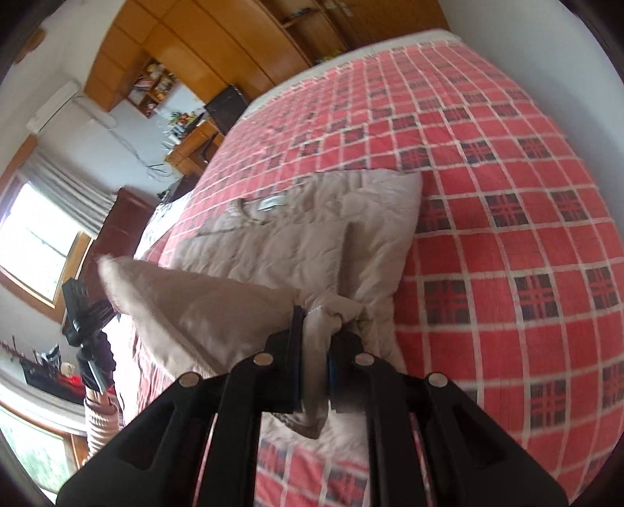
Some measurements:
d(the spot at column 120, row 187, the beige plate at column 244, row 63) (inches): beige plate not visible
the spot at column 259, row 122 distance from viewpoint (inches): 27.6
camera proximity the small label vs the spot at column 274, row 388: spot at column 274, row 388
